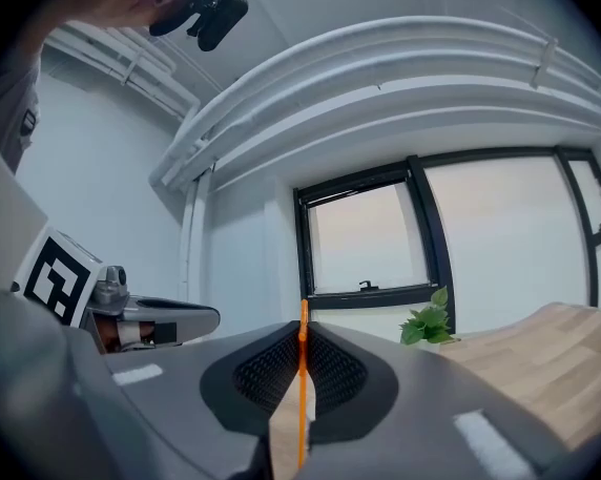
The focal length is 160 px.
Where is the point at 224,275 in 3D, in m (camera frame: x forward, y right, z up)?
(1.127, -0.577, -0.265)

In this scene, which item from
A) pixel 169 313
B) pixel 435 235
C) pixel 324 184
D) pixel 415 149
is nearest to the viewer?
pixel 169 313

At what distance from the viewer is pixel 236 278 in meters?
1.055

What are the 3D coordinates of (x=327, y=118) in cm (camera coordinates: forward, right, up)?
(84.9, 15.6, 76.0)

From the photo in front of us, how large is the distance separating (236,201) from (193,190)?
40.8cm

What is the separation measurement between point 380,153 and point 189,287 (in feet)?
5.098

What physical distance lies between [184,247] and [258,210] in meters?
0.655

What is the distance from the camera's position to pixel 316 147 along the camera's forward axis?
94.0cm

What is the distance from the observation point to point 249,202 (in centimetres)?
113.1

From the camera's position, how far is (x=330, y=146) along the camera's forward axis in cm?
89.4

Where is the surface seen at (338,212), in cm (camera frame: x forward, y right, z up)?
(112.2, 27.6, 20.0)

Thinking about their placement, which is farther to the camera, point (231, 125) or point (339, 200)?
point (339, 200)

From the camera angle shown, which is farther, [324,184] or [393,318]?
[324,184]

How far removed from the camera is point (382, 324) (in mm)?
832

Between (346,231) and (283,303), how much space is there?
627mm

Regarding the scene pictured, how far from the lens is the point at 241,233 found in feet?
3.643

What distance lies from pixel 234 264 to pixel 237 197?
0.518m

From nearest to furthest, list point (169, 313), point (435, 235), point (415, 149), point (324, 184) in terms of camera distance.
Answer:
point (169, 313) → point (435, 235) → point (415, 149) → point (324, 184)

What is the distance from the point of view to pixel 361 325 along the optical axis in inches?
34.99

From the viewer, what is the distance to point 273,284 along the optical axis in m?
0.876

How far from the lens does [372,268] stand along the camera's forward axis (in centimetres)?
94.8

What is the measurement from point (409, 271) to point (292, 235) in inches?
31.52

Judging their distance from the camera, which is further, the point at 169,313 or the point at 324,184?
the point at 324,184
